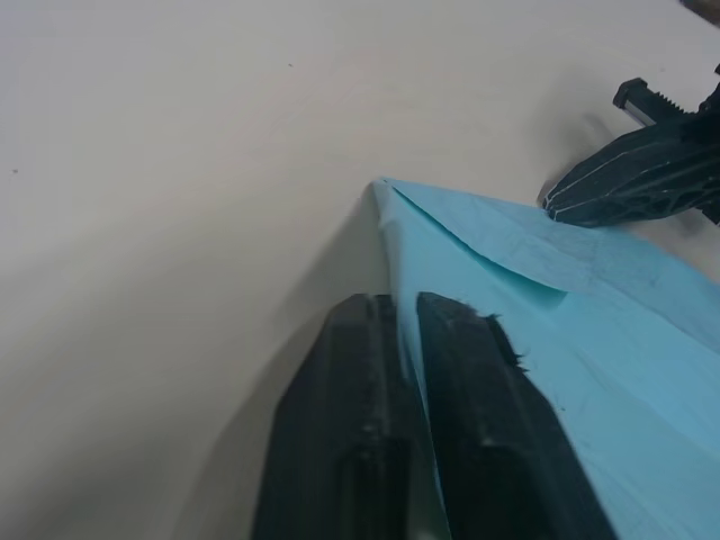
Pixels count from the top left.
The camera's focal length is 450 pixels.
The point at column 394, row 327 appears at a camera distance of 7.7 cm.
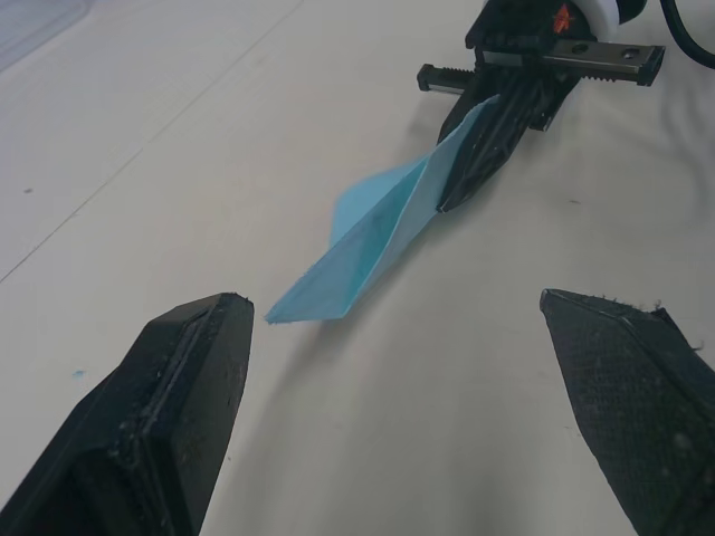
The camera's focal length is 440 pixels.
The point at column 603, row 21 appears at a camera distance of 20.4 cm.
